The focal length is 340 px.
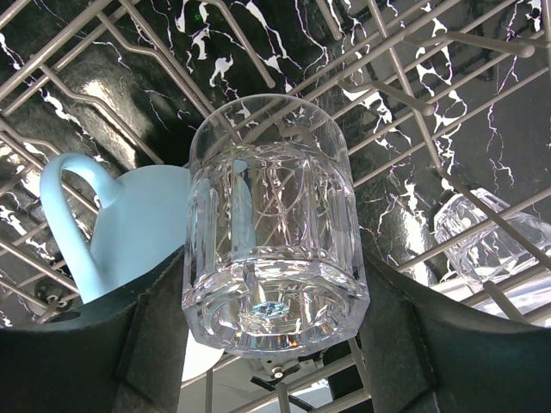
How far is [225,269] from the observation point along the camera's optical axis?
9.9 centimetres

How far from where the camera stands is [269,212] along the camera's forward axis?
0.346ft

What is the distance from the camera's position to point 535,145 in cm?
28.8

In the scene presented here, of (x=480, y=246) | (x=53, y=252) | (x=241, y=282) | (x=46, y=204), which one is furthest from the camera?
(x=480, y=246)

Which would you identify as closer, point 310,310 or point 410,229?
point 310,310

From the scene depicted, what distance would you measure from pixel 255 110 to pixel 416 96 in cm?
17.9

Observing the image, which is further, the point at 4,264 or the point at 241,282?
the point at 4,264

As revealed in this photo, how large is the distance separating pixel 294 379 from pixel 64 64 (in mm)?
401

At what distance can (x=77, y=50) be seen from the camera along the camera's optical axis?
0.184 meters

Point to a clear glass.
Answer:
(271, 224)

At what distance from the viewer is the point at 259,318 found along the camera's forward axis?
0.112 meters

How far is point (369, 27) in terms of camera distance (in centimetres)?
22.2

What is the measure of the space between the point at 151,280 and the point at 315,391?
427 mm

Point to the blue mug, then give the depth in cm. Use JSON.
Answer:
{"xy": [129, 224], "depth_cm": 17.0}

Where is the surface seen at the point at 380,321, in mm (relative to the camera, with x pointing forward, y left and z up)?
(106, -32, -35)

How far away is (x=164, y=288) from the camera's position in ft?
0.334

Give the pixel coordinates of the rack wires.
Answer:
(413, 103)

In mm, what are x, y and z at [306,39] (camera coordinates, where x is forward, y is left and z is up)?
(221, -18, 113)

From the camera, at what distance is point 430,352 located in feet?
0.235

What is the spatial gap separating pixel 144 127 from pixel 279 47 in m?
0.109
